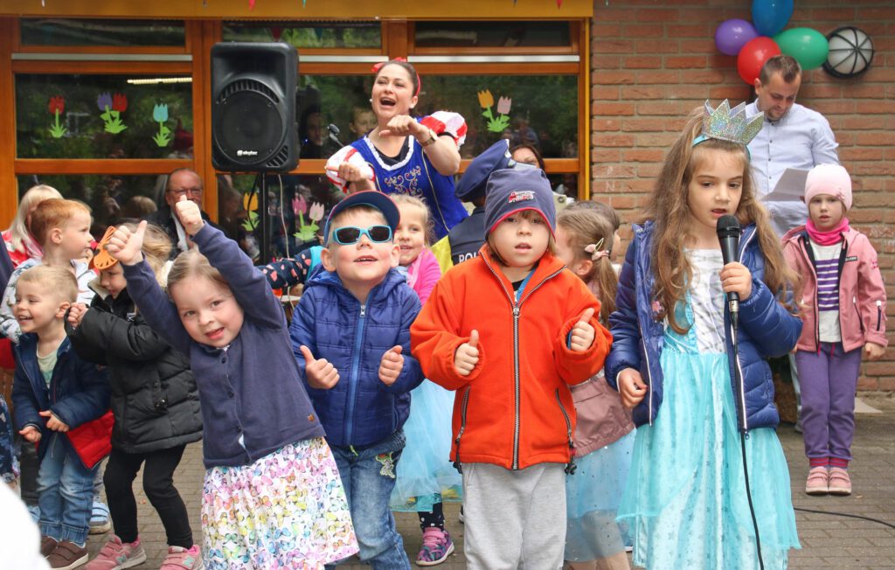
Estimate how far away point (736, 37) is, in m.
8.406
